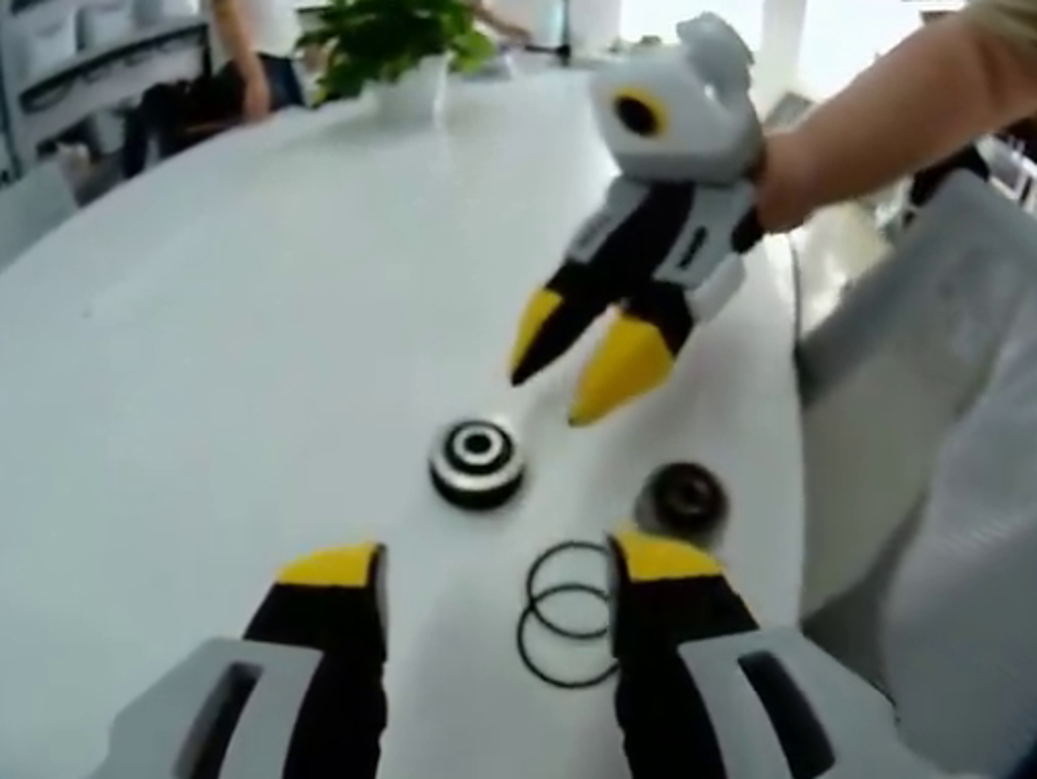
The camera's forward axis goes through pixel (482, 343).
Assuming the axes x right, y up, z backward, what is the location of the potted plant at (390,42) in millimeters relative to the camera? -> (-165, 506, -596)
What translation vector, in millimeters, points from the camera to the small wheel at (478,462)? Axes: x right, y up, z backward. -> (-4, -51, -178)
